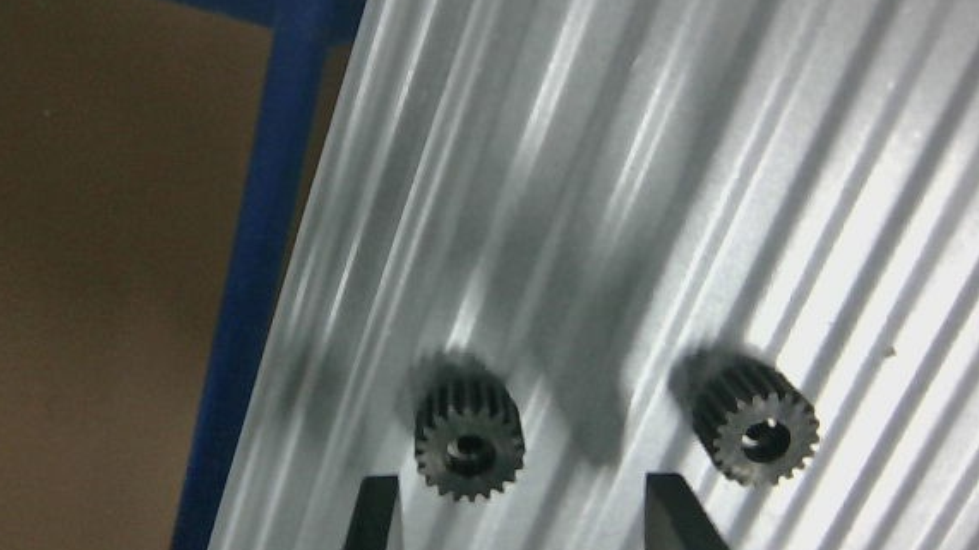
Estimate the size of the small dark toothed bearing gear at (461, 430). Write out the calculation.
Actual span ~ 2.3 cm
Opposite edges: (427, 396), (512, 480)
Apparent span = sqrt((512 - 427)**2 + (480 - 396)**2) = 120 px
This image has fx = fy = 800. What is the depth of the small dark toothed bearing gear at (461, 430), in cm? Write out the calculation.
Depth = focal length * actual span / apparent span = 800 * 2.3 / 120 = 15.3 cm
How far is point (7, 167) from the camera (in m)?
0.15
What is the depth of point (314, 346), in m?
0.16
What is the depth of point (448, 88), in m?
0.15
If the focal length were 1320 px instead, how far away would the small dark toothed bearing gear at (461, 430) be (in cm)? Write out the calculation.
Depth = focal length * actual span / apparent span = 1320 * 2.3 / 120 = 25.3 cm
